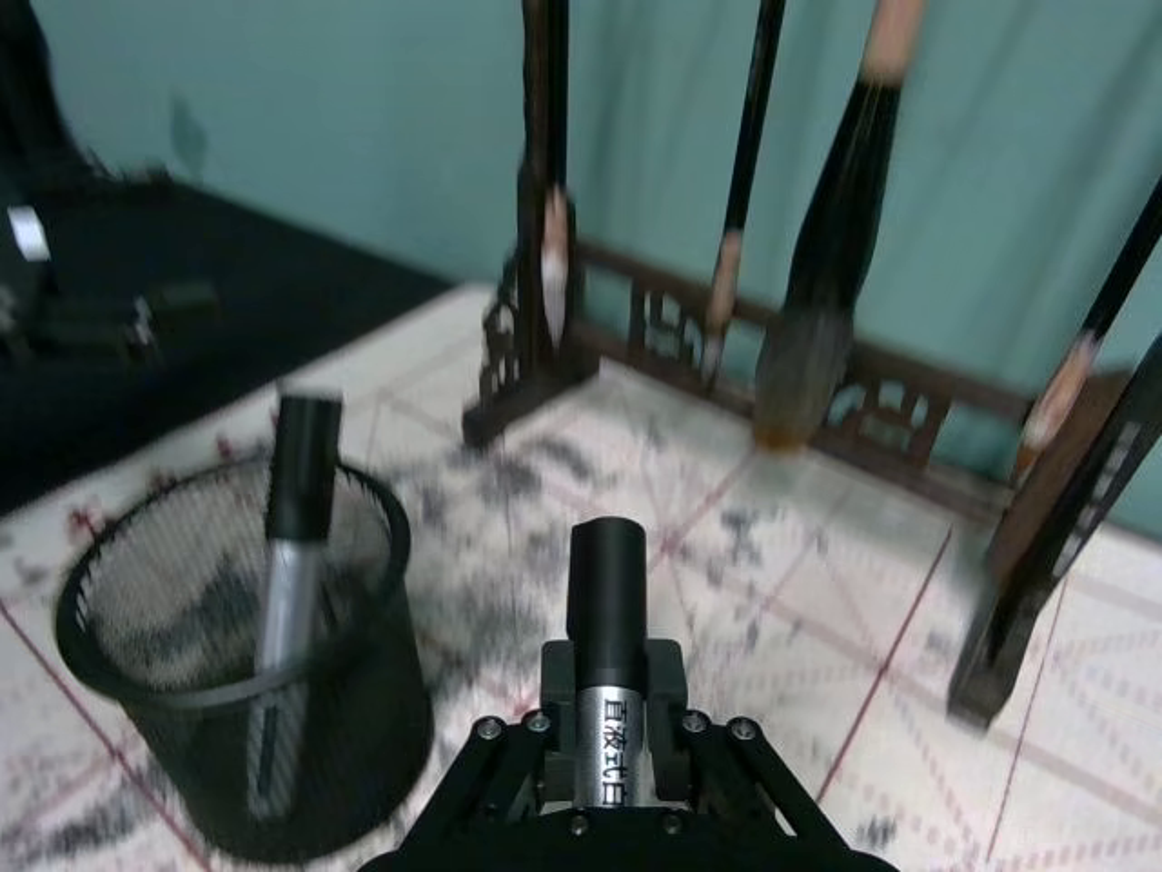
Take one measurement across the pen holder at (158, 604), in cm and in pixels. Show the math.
Physical span ≈ 12.2 cm
Opposite edges: (160, 493), (403, 796)
Span in pixels = √((403 - 160)² + (796 - 493)²) = 388 px
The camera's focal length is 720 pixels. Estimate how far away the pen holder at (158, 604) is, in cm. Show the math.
Depth = focal length · physical span / span in pixels = 720 · 12.2 / 388 = 22.6 cm
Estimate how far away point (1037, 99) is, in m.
0.289
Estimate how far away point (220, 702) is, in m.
0.159
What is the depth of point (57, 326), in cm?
25.4
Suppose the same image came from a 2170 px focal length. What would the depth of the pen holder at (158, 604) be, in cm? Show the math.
Depth = focal length · physical span / span in pixels = 2170 · 12.2 / 388 = 68.2 cm
